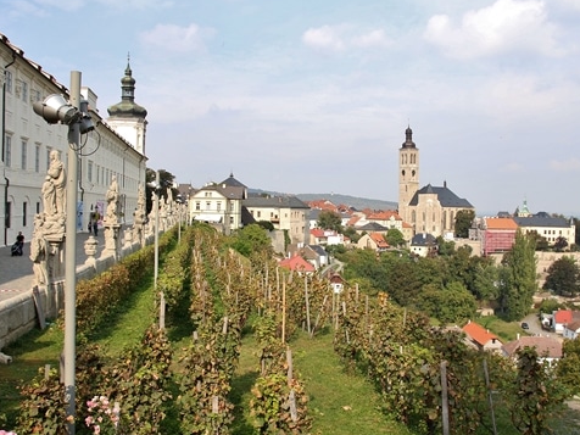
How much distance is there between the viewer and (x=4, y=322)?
10.7 m

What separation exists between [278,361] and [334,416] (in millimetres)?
1413

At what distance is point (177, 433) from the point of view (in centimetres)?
794

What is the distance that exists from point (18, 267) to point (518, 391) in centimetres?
1690

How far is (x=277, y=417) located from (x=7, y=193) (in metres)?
26.3

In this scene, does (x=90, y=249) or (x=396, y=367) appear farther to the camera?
(x=90, y=249)

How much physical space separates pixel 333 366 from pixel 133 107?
69.6 meters

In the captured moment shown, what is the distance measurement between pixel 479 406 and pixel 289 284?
10.8 metres

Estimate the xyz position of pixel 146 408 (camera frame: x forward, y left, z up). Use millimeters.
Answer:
(6632, 1554, -2081)

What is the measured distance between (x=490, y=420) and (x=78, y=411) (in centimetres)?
661

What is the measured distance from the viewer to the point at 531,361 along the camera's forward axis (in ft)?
26.9

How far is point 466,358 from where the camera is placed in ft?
31.0

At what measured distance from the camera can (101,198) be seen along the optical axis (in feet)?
176

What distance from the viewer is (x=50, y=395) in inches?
220

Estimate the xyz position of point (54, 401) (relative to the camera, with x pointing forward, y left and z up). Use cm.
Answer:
(554, 212, -166)

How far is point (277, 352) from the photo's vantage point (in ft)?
31.9

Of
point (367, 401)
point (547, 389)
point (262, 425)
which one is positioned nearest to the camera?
point (262, 425)

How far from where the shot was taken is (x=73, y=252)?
231 inches

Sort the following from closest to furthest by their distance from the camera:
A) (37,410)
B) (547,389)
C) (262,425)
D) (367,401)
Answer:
(37,410) < (262,425) < (547,389) < (367,401)

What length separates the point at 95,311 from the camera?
13372 millimetres

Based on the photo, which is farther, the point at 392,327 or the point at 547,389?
the point at 392,327

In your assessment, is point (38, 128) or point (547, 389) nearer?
point (547, 389)

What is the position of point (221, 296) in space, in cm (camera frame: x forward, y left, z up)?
(1972, 223, -257)
